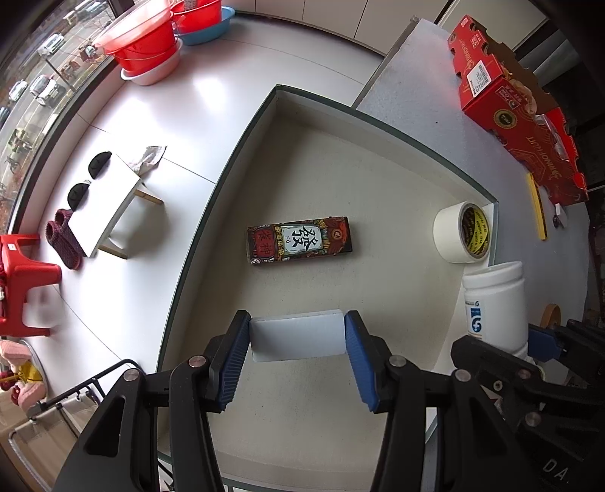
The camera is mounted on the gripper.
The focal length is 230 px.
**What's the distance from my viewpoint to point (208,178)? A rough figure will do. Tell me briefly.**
Somewhere near 68 cm.

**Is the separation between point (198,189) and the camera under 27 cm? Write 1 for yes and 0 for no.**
0

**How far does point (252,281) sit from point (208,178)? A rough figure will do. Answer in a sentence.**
The distance is about 65 cm.

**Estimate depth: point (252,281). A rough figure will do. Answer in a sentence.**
It's about 15 cm away.

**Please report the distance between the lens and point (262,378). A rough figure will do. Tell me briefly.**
14 cm or so.

